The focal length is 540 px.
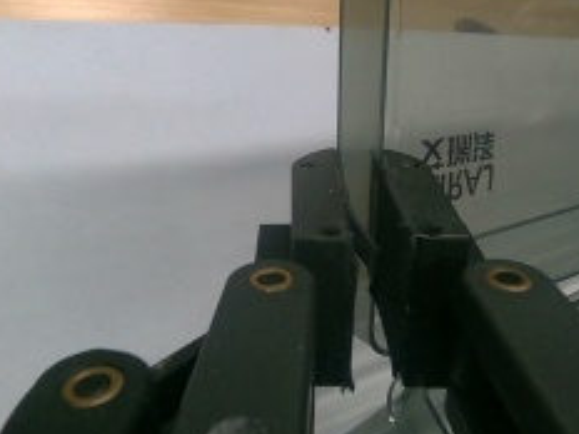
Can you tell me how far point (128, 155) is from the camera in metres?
0.16

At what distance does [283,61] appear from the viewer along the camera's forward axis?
21.0 centimetres

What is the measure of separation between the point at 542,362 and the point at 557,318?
0.034 feet

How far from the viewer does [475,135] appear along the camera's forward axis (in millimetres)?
162

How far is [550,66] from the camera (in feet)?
0.56

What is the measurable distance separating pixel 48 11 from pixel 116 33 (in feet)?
0.15

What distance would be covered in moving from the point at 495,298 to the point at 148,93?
135 mm

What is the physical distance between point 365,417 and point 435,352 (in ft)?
0.19

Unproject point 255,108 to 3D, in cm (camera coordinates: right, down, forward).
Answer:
(-1.2, -3.8, 18.8)

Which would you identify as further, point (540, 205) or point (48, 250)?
point (540, 205)

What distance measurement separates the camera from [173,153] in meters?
0.16

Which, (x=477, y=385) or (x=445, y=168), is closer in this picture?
(x=477, y=385)

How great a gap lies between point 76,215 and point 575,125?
161 millimetres

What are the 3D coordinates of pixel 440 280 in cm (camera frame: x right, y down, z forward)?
(2.3, 0.9, 8.1)

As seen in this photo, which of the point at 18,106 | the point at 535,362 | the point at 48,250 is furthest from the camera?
the point at 18,106

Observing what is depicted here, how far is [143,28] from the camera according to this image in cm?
19.0

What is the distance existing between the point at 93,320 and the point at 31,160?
0.159 ft

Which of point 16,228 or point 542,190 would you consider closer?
point 16,228

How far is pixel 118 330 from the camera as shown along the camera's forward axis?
0.415ft

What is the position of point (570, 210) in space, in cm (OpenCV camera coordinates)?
(9.8, -0.2, 18.6)

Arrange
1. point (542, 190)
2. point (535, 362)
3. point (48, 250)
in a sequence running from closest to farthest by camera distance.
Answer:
point (535, 362)
point (48, 250)
point (542, 190)

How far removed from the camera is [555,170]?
18.1 cm

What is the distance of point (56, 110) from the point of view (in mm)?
156
